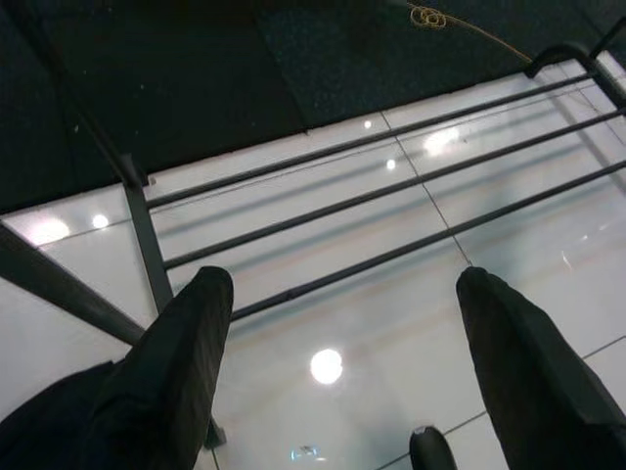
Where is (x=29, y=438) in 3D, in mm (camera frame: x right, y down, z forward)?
(-362, 254, 495)

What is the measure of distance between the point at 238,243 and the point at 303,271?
15.1 cm

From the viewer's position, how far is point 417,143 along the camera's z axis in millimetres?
807

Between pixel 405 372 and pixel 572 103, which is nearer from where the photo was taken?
pixel 405 372

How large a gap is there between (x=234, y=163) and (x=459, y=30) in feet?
2.06

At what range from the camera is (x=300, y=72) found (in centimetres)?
82.8

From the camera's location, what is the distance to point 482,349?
0.09 metres

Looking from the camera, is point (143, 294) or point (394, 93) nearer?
point (143, 294)

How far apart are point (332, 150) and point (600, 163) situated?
614 mm

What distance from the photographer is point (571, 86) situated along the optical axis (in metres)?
0.92

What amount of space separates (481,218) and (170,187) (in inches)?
20.93

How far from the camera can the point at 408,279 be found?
68.0 centimetres

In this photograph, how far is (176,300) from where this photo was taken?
0.09 metres

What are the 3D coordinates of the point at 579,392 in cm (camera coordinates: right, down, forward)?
(4.2, 2.5, 6.3)

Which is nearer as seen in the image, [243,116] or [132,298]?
[132,298]

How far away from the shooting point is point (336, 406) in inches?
23.22

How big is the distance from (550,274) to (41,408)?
32.70 inches

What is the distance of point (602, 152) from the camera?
0.85 m

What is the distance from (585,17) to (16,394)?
4.677 ft

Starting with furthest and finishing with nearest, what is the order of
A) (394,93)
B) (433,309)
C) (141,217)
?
(394,93)
(433,309)
(141,217)

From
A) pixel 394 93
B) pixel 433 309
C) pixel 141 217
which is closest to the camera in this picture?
pixel 141 217

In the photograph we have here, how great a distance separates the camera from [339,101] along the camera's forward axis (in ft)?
2.67

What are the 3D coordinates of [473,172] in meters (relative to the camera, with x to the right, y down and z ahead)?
(0.314, -0.126, 0.794)
